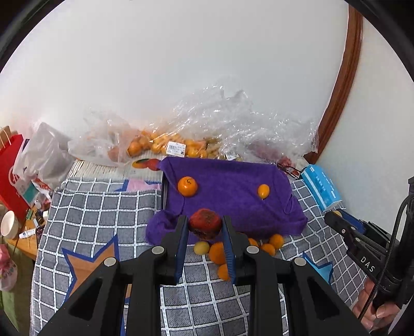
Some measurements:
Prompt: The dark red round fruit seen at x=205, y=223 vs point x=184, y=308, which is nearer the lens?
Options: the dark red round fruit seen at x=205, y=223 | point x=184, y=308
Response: the dark red round fruit seen at x=205, y=223

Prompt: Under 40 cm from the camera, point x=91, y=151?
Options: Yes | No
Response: Yes

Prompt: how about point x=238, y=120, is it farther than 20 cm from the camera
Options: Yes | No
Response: Yes

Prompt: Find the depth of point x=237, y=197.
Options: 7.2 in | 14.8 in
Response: 14.8 in

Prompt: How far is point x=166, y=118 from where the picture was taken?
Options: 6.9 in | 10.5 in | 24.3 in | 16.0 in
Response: 16.0 in

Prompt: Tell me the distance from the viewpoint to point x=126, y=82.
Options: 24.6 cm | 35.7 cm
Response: 35.7 cm

